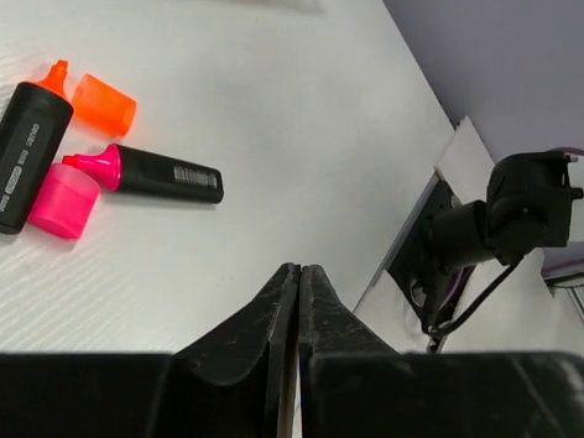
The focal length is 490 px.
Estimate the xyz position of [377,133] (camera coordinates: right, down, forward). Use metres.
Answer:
(0.092, -0.091, 0.511)

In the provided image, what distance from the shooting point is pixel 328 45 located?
495 millimetres

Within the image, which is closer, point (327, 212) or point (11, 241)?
point (11, 241)

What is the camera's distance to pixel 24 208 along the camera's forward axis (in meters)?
0.226

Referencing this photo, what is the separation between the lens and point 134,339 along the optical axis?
25.4 cm

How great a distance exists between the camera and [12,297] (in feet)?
0.724

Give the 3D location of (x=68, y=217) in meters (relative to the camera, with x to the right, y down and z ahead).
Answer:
(-0.107, -0.001, 0.239)

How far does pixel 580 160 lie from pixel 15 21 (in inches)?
16.51

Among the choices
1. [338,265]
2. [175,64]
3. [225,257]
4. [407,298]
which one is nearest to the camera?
[225,257]

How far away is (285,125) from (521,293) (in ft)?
1.530

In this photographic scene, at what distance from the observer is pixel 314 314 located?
99 millimetres

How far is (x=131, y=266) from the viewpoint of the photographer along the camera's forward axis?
265 mm

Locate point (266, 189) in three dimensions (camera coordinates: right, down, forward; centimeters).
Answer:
(-1.8, -2.1, 36.0)

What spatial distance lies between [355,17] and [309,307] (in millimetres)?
529

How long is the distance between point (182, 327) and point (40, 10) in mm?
193

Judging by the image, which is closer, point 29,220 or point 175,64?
point 29,220

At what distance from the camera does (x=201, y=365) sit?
0.072 m

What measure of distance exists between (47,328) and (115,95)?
0.430ft

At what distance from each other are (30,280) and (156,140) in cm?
11.4

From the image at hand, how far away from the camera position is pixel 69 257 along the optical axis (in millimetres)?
244

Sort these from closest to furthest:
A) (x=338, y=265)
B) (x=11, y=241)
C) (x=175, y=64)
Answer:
(x=11, y=241), (x=175, y=64), (x=338, y=265)

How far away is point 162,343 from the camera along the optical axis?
26.4 cm

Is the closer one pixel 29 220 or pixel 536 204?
pixel 29 220
